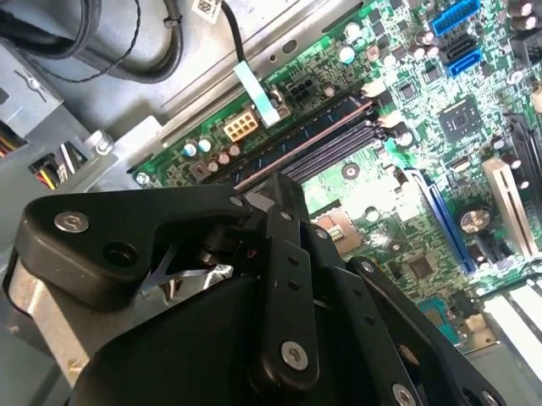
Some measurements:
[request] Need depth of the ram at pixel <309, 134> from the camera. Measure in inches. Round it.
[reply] 7 in
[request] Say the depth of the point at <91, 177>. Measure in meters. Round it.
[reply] 0.19 m
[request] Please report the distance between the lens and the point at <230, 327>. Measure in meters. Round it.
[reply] 0.07 m
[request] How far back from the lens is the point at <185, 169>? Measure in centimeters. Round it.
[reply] 22 cm
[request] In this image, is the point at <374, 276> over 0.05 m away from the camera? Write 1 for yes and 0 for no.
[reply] 1
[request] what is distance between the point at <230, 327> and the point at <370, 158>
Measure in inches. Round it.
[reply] 7 in
